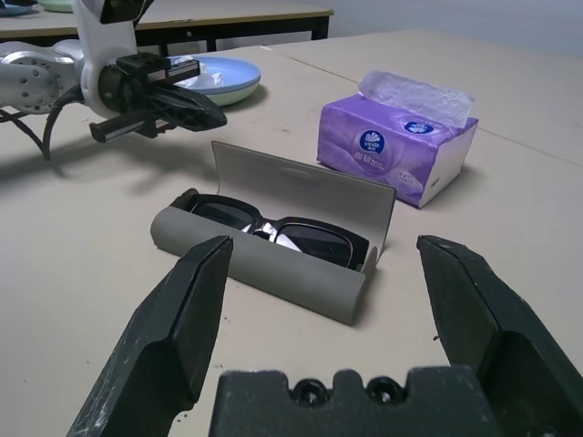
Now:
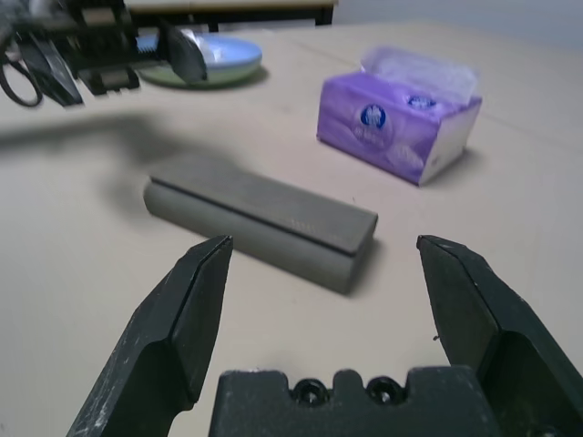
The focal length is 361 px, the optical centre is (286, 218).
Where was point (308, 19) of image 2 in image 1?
[304, 31]
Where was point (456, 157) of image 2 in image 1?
[455, 176]
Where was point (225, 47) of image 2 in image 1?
[224, 70]
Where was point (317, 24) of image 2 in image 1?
[313, 37]
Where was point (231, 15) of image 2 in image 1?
[228, 29]
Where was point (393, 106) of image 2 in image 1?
[392, 131]
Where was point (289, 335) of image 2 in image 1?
[297, 368]
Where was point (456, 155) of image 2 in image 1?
[455, 174]
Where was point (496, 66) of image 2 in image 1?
[492, 78]
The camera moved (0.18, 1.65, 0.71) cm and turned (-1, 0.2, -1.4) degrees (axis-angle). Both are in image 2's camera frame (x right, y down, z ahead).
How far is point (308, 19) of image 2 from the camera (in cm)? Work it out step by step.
Match in image 1: (304, 31)
Lens distortion: small
Corrected for the turn = (304, 31) rotated by (1, -0.2, 1.4) degrees = (308, 23)
Disparity in y = 23 − 19 = 4 px, too small to triangulate
Depth ≈ 142.9 cm
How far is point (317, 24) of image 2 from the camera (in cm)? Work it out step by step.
Match in image 1: (313, 37)
Lens distortion: small
Corrected for the turn = (313, 37) rotated by (1, -0.2, 1.4) degrees = (316, 30)
Disparity in y = 30 − 24 = 6 px, too small to triangulate
Depth ≈ 147.7 cm
